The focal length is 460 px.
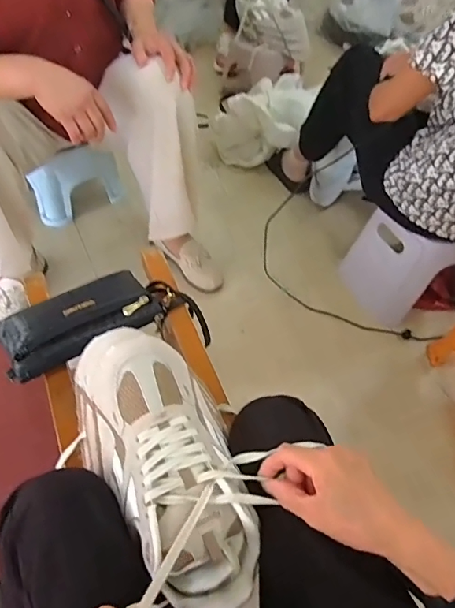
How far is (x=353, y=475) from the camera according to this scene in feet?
1.254

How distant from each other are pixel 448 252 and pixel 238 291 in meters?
0.468

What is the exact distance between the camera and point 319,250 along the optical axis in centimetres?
129.0

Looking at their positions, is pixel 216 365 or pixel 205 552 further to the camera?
pixel 216 365

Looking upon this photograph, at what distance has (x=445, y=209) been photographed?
88.5 centimetres

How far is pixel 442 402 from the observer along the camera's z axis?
0.999 metres

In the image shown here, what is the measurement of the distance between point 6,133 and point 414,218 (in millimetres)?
780

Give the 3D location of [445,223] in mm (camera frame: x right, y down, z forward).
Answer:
(419, -154, 908)

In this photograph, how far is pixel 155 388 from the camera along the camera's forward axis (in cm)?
44.7

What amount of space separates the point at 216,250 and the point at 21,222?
0.470 metres

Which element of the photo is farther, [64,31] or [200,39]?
[200,39]

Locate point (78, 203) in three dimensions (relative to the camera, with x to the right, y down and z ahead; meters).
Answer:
(-0.416, -0.276, 1.270)

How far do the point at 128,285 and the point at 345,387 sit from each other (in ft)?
1.845

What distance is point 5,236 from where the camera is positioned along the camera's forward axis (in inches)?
33.50

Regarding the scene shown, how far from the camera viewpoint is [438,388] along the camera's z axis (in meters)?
1.024

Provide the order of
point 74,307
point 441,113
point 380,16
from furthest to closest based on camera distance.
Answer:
1. point 380,16
2. point 441,113
3. point 74,307

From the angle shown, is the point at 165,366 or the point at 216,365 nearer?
the point at 165,366

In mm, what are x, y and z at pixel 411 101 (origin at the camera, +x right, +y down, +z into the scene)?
(300, -331, 773)

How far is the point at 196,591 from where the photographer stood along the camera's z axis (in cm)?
41.0

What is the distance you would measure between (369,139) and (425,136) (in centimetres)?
20.1

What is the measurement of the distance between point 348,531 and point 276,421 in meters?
0.145

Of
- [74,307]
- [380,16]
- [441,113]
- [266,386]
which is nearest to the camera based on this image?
[74,307]

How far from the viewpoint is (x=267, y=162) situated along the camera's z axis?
1.494m
